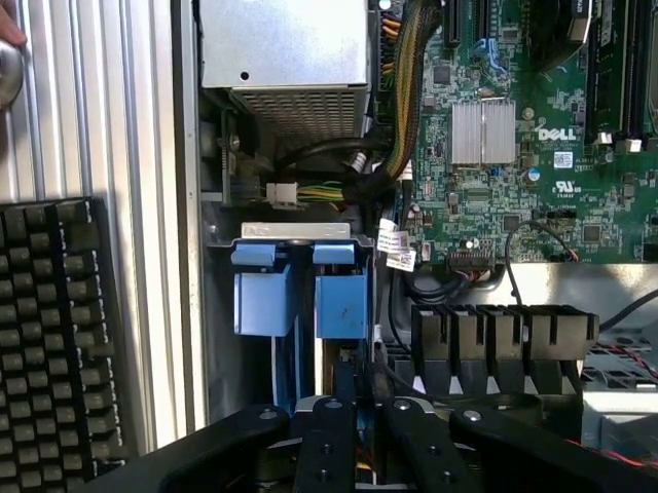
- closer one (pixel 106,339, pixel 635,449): pixel 635,449
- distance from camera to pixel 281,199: 218 millimetres
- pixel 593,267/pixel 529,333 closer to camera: pixel 529,333
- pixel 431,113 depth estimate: 292 millimetres
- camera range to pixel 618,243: 294 millimetres
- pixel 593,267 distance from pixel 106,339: 384 millimetres
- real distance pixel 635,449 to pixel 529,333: 69 millimetres
